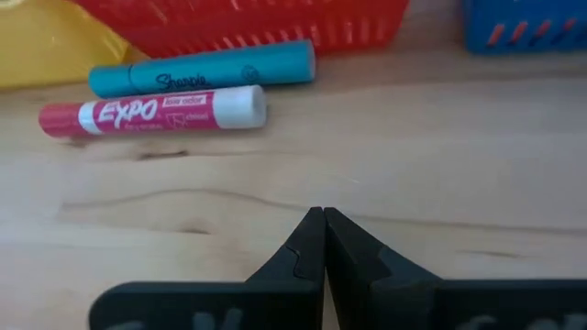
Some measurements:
the pink-and-white marker near [150, 114] physical width = 1.5 centimetres
3D dist the pink-and-white marker near [150, 114] to the teal marker near [203, 67] = 3.1 centimetres
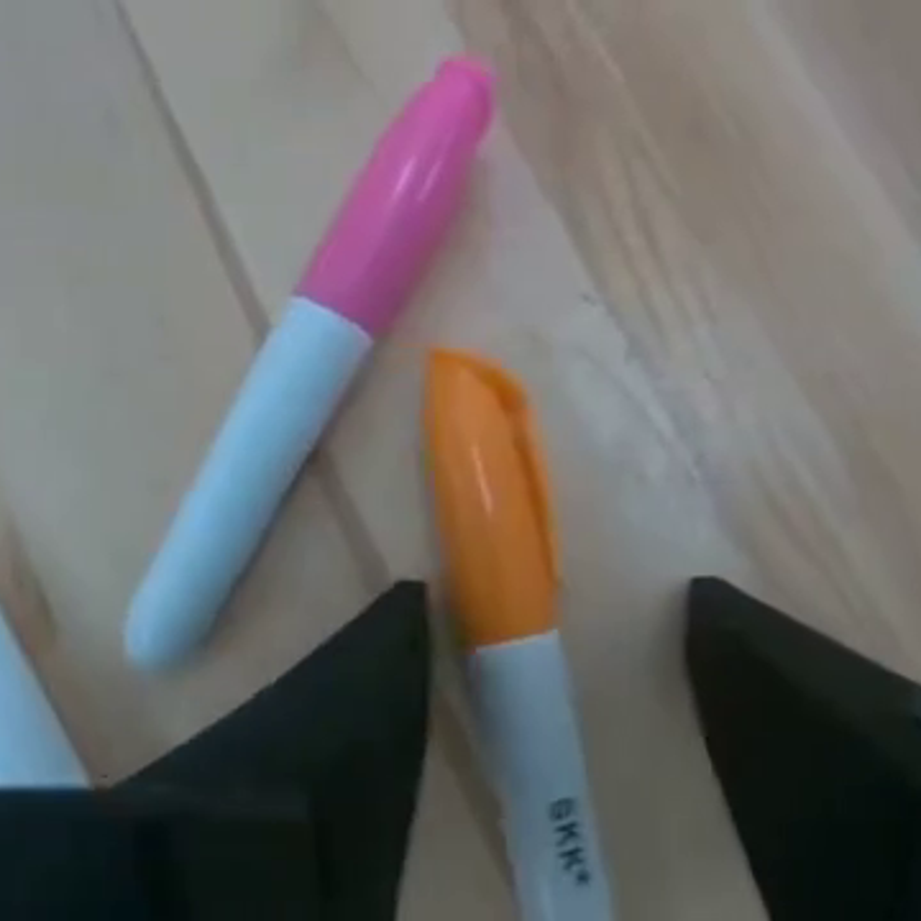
the pink-capped marker near [308, 359] physical width = 1.1 centimetres
3D dist the orange-capped marker near [502, 576] to the pink-capped marker near [308, 359] = 3.2 centimetres
